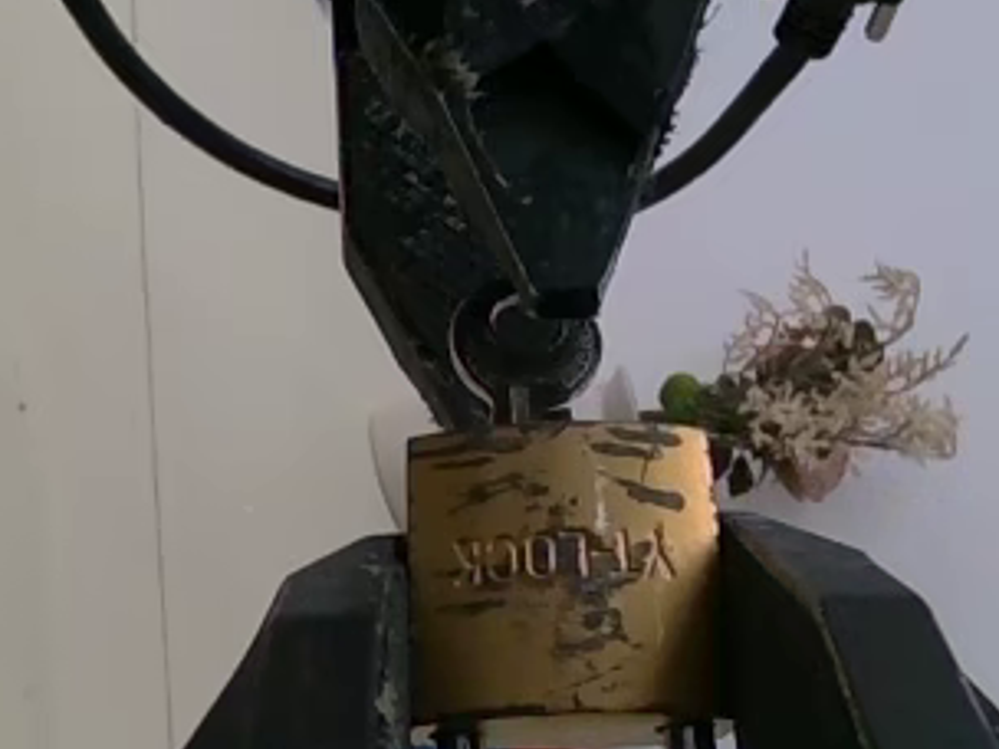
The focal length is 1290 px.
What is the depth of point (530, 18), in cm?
10.3
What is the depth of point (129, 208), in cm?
41.8
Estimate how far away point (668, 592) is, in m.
0.094
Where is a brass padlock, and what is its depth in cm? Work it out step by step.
Pixel: (557, 533)
Edges: (412, 584), (714, 584)
Apparent span = 714 - 412 = 302 px
Real span ≈ 2.2 cm
Distance = focal length * real span / apparent span = 1290 * 2.2 / 302 = 9.4 cm
